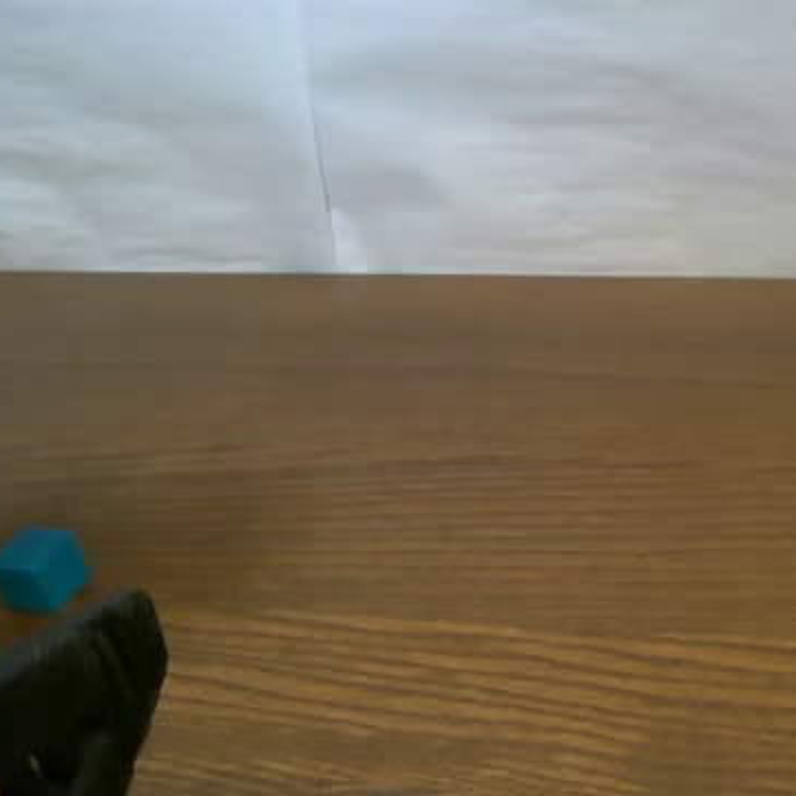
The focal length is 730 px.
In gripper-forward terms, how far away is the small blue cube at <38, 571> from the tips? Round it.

7 inches

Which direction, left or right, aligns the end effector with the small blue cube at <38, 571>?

left

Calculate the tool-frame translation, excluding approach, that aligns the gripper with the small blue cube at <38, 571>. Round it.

left 8 inches and down 6 inches

